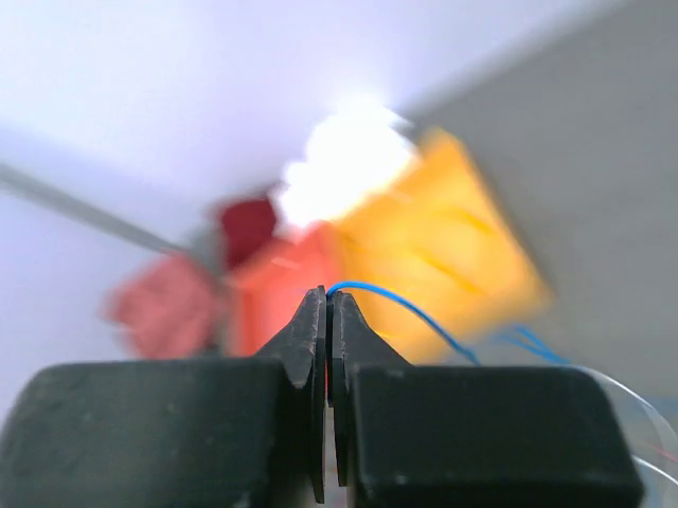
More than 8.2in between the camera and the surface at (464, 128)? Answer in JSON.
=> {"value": true}
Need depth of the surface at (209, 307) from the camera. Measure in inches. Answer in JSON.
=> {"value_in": 27.7}
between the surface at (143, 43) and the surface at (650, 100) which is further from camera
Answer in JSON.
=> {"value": "surface at (143, 43)"}
